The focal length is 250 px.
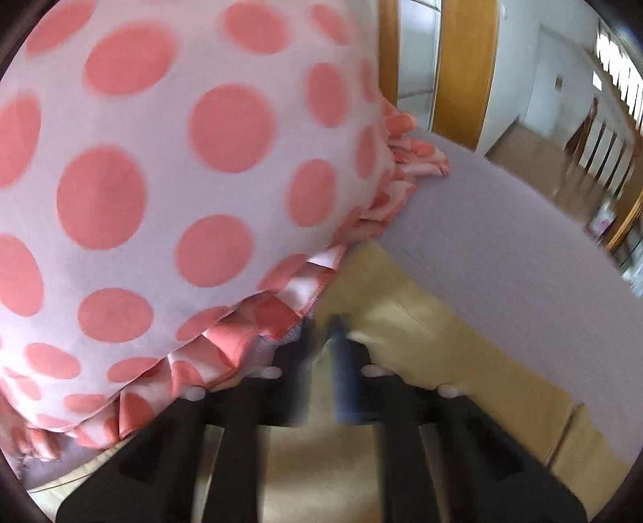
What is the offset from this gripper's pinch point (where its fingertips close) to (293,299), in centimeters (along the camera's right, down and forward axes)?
(-1.5, -1.7, -0.6)

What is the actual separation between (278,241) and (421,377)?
0.093 meters

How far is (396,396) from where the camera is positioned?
6.8 cm

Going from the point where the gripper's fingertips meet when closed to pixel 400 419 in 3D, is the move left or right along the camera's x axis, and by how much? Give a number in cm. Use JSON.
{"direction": "right", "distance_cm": 2.1}

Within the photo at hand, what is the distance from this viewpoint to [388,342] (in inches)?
4.59

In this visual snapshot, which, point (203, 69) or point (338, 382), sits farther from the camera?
point (338, 382)

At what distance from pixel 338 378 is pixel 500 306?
11.0 cm

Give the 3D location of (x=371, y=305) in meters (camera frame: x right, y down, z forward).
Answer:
(0.027, 0.024, 0.129)

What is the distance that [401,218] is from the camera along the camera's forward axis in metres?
0.166

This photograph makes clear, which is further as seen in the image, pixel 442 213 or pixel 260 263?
pixel 442 213

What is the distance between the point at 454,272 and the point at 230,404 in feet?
0.453

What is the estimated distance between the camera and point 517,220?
0.164m

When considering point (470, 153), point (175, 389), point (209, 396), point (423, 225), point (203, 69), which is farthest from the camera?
point (470, 153)

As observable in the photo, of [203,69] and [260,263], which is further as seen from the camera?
[260,263]

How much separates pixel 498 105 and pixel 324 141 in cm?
169.9

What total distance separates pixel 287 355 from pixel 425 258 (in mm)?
101

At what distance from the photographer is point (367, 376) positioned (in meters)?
0.081

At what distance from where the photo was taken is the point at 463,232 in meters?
0.157

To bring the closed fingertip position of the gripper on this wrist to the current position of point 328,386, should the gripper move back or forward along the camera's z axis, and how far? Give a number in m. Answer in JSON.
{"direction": "back", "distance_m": 0.023}

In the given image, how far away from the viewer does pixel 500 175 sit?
0.678ft

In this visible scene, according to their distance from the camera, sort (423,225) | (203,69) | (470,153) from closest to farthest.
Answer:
(203,69) < (423,225) < (470,153)

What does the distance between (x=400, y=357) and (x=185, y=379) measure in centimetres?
10.4

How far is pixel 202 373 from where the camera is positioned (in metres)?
0.097

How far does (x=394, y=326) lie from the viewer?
12.1cm

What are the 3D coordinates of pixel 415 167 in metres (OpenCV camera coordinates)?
(0.078, -0.078, 0.184)

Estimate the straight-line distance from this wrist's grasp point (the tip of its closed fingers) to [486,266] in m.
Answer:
0.114

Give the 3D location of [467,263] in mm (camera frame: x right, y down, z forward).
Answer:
(95, 1, 141)
